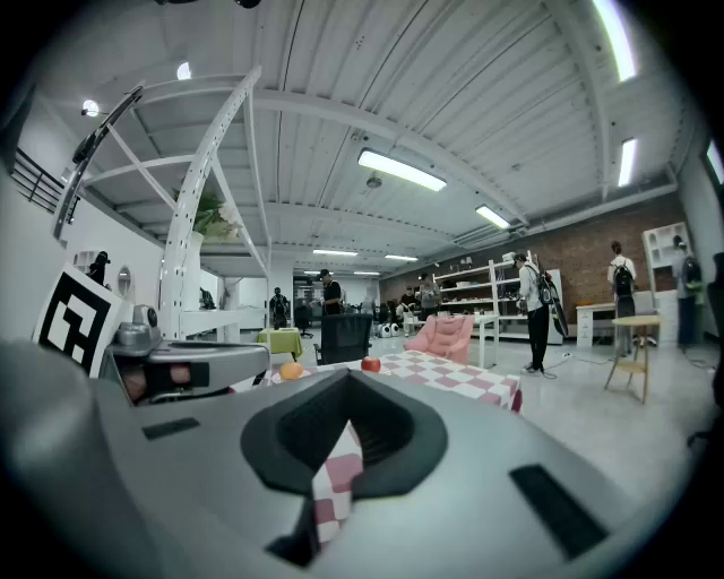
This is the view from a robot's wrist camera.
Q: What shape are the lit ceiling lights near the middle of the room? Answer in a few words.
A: Long, narrow rectangles.
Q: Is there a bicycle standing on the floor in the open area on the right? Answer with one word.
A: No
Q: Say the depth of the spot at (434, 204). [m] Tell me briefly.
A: The spot at (434, 204) sits about 2.87 metres away.
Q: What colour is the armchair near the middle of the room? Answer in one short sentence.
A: The armchair is pink.
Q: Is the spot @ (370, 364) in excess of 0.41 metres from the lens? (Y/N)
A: Y
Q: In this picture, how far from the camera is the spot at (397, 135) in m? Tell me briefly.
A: The depth is 1.33 metres.
